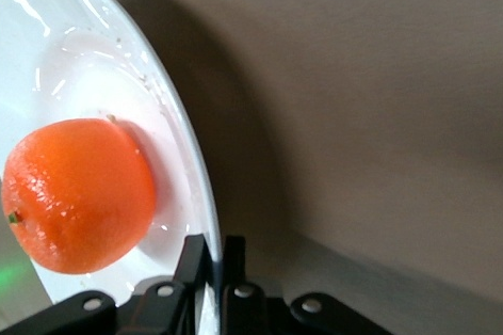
Query: Determine the physical width of the orange at pixel column 77, row 194. (in centimetres) Number only.
Result: 7.3
Query: How far are the orange at pixel column 77, row 194 and the plate at pixel column 67, row 56 from each other? (in centimetres) Number only.
Result: 8.0
Query: Of the plate at pixel column 67, row 56 and the orange at pixel column 77, row 194, which lies nearer to the camera?
Result: orange
